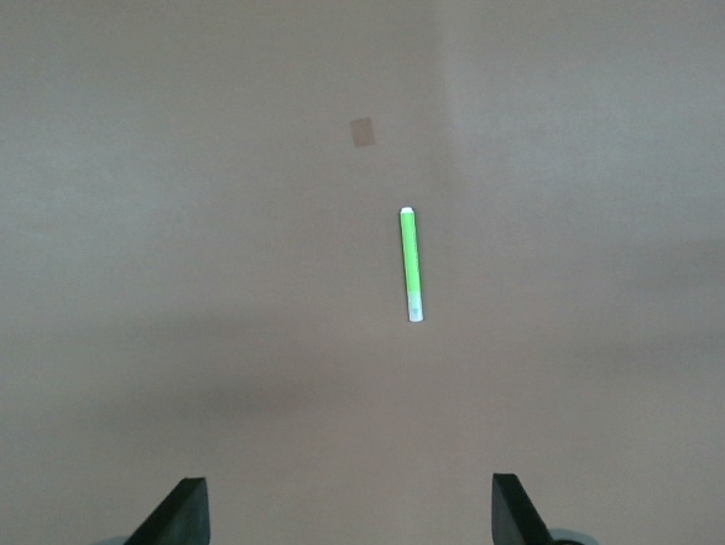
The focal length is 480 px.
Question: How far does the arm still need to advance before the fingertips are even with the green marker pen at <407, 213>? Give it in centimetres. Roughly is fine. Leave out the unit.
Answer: 40

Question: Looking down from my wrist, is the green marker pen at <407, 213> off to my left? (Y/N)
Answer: N

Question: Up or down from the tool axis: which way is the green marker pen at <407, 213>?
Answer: up

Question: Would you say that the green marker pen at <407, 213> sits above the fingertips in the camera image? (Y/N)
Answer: Y

